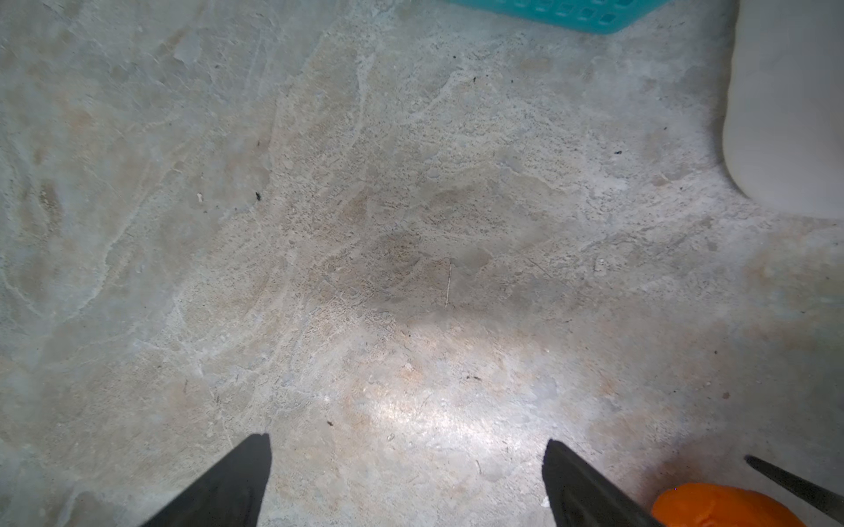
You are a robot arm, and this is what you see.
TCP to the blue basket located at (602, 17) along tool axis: 11.8 centimeters
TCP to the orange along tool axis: 2.5 centimeters
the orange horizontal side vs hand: Right
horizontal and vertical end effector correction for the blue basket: 9.3 centimeters to the right; 12.9 centimeters up
